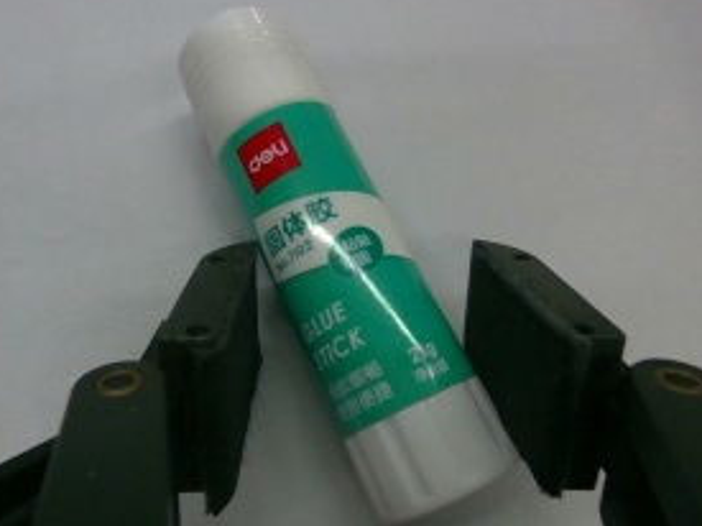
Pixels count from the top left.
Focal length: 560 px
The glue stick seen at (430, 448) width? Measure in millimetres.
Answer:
Roughly 24 millimetres.
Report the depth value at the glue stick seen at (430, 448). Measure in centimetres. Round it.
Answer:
That's 8 centimetres.
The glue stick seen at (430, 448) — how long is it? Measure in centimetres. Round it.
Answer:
10 centimetres.
